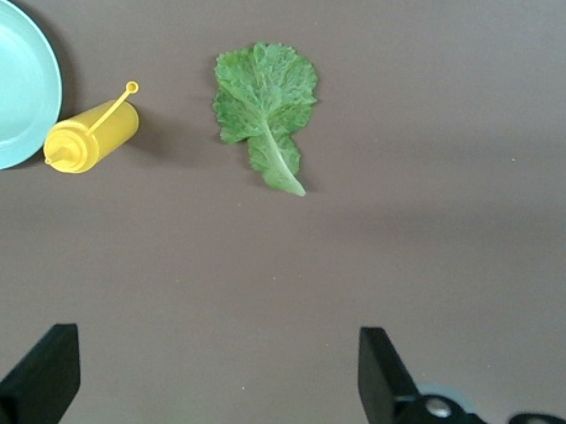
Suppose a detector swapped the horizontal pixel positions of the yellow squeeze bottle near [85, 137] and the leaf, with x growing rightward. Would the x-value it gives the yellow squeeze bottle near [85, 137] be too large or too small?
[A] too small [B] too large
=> [B] too large
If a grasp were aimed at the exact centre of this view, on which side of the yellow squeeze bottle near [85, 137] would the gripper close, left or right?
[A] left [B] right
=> [B] right
